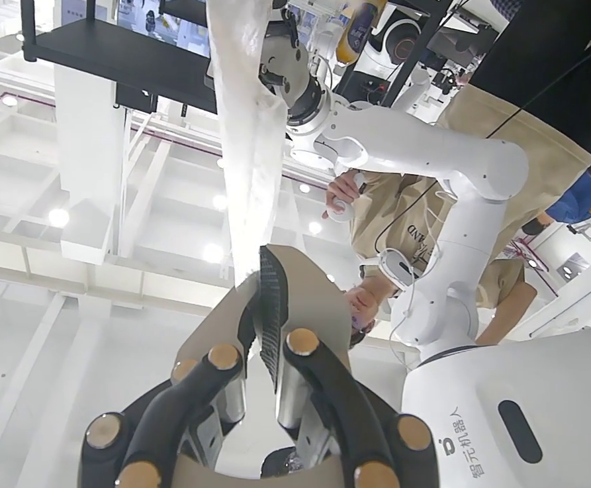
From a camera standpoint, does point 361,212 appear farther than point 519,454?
Yes

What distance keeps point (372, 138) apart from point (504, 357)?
0.337 meters

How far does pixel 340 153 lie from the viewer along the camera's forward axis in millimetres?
505

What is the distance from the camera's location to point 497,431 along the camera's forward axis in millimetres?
351

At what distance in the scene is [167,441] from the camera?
0.201 feet

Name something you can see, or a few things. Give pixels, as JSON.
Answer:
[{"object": "tape", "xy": [249, 167]}]

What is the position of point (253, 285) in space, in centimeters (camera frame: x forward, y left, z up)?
(11.3, 1.6, -1.6)

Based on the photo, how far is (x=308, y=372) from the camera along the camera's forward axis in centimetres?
7.6

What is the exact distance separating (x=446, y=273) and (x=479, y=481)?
0.295 m

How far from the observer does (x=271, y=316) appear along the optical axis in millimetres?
107

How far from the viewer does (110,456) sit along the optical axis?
0.200 ft

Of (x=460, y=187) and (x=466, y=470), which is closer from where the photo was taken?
(x=466, y=470)

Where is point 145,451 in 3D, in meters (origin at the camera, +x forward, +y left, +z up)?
(0.058, 0.029, -0.041)

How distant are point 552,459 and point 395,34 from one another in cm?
171.6

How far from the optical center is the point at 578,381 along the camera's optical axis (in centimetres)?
34.4

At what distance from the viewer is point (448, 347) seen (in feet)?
1.710

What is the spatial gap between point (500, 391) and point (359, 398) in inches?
15.84

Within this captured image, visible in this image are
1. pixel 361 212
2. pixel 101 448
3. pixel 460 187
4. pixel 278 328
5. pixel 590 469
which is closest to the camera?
pixel 101 448
